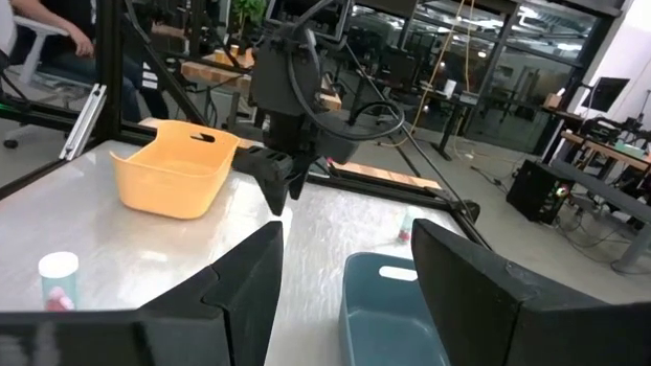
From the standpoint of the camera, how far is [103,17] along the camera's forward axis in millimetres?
557

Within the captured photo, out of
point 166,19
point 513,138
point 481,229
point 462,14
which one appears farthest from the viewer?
point 513,138

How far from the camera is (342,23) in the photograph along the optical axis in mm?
331

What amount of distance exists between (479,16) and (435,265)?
5.012 meters

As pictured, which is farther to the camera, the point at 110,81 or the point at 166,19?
the point at 166,19

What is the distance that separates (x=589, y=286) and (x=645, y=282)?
654mm

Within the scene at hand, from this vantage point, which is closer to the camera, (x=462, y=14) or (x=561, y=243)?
(x=561, y=243)

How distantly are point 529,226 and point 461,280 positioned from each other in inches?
135.97

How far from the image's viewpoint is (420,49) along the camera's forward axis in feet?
14.150

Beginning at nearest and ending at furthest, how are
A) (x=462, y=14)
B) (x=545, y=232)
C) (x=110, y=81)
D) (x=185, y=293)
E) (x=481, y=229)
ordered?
(x=185, y=293) → (x=110, y=81) → (x=481, y=229) → (x=545, y=232) → (x=462, y=14)

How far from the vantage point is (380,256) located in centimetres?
38.3

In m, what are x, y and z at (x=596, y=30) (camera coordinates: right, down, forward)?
(3.430, -1.930, 4.297)

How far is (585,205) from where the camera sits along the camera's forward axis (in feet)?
10.652

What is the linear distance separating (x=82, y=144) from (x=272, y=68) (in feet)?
1.547

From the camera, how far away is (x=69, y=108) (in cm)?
65.7

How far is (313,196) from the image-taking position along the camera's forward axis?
0.665m

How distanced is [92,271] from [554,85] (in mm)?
5416

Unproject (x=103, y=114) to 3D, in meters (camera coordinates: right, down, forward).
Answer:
(-0.413, -0.127, 0.622)

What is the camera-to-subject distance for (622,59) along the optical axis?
4104 millimetres

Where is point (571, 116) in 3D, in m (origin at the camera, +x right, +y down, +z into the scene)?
(2.562, -0.691, 3.527)

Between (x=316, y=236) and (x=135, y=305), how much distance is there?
0.270m

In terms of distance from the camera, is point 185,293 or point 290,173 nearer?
point 185,293

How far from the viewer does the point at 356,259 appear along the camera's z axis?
1.214 feet
